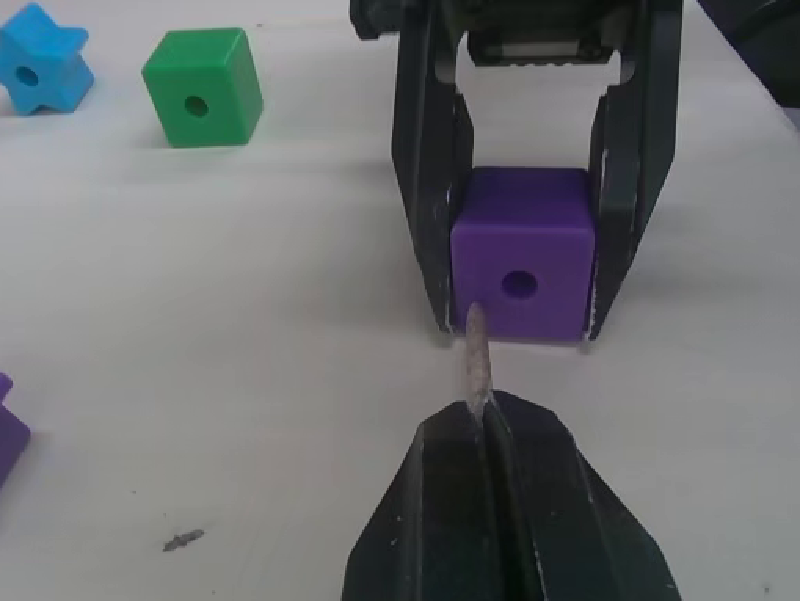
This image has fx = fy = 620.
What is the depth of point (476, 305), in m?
0.140
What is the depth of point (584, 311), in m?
0.135
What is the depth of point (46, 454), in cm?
13.1
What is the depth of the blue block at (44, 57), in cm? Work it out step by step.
Real size ≈ 3.6 cm
Opposite edges: (13, 104), (65, 27)
Apparent size = √((65 − 13)² + (104 − 27)²) = 93 px
Distance = focal length × real size / apparent size = 620 × 3.6 / 93 = 24.0 cm
